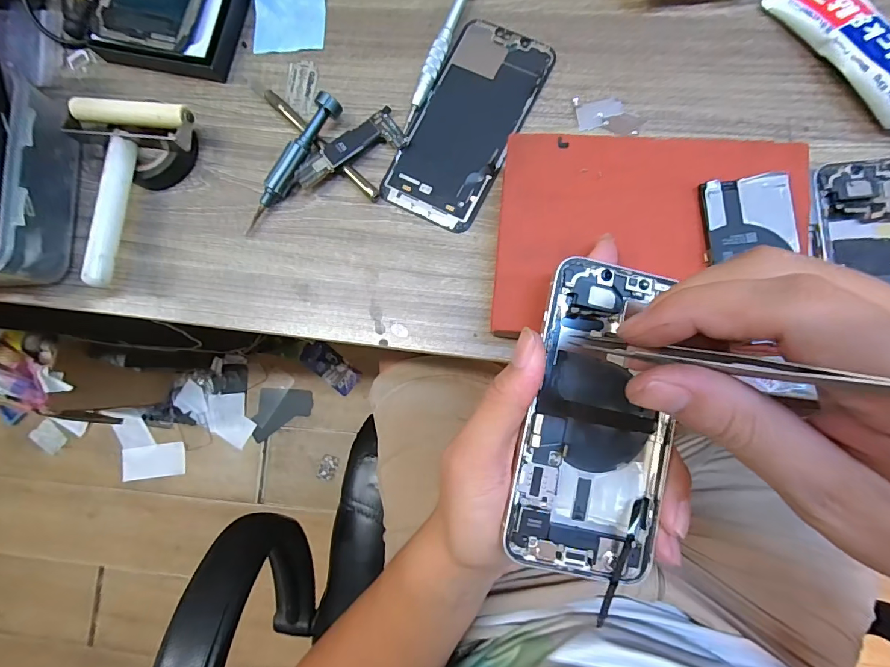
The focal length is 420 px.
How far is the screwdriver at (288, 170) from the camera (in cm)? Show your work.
Opposite edges: (333, 96), (247, 234)
Physical size across the view: about 10.9 cm
Size in pixels = sqrt((333 - 247)^2 + (234 - 96)^2) = 163 px
Distance = focal length * physical size / size in pixels = 420 * 10.9 / 163 = 28.1 cm
